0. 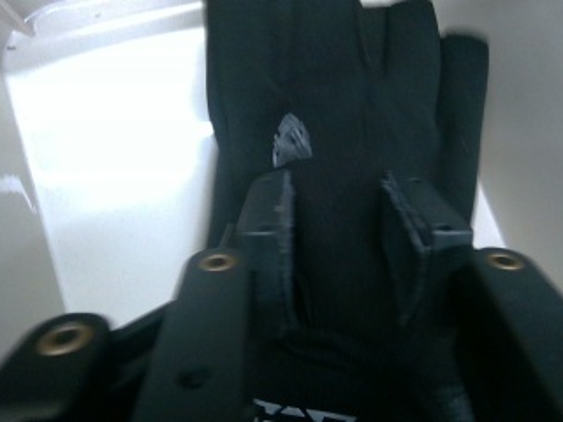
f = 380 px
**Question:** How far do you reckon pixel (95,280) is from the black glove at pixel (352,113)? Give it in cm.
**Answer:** The distance is about 10.9 centimeters.

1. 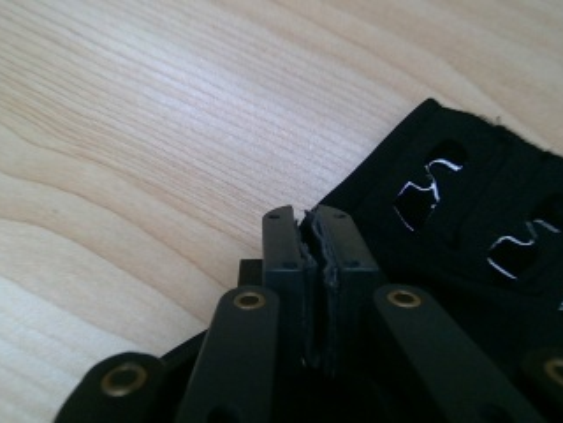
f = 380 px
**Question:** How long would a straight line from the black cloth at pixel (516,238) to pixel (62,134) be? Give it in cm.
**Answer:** Straight line: 14.9 centimeters.

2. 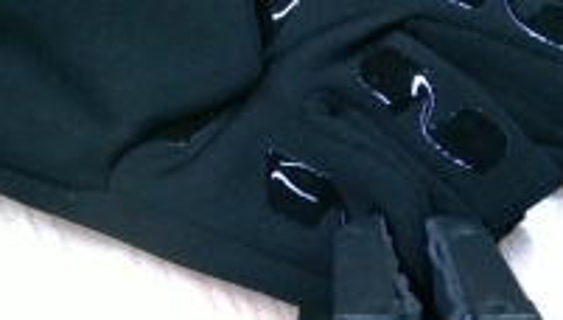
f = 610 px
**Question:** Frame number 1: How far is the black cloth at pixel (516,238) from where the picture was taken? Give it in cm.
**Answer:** It's about 10.9 centimeters away.

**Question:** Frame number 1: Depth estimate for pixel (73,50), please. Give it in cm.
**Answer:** 13.9 centimeters or so.

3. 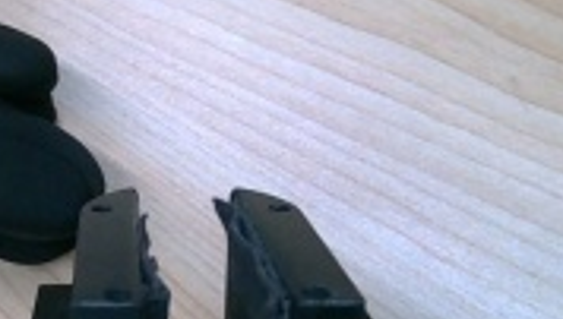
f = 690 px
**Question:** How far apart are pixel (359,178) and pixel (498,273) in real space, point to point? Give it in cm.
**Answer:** Approximately 3.5 centimeters.

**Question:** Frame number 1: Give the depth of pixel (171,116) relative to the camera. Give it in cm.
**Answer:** Estimated at 13.5 centimeters.

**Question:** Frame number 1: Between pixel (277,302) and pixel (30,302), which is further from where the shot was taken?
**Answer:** Pixel (30,302) is further.

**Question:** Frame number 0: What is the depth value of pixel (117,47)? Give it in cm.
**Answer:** It's roughly 16.1 centimeters from the lens.

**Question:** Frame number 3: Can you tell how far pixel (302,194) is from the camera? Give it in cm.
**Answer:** 16.4 centimeters from the camera.

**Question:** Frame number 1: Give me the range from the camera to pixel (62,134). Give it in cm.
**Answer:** 13.1 centimeters or so.

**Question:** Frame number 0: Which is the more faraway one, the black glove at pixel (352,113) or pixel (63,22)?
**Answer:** Pixel (63,22) is the farther one.

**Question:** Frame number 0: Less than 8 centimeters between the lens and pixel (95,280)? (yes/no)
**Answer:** No.

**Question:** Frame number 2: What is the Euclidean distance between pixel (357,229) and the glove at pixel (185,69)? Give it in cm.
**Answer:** I get 4.1 centimeters.

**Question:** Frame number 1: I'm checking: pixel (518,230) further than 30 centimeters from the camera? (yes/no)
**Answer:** No.

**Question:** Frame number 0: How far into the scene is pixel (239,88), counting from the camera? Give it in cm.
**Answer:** I'd estimate 12.3 centimeters.

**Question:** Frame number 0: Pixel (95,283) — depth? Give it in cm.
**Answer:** Around 14.4 centimeters.

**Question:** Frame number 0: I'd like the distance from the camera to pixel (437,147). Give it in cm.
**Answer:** Roughly 12.2 centimeters from the viewpoint.

